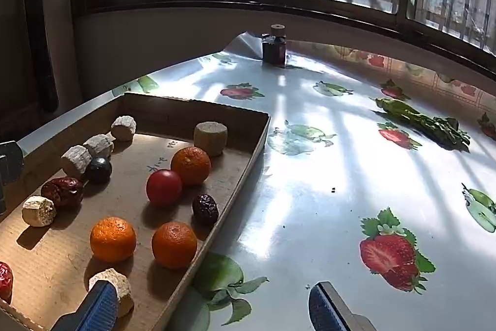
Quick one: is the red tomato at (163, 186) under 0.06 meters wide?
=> Yep
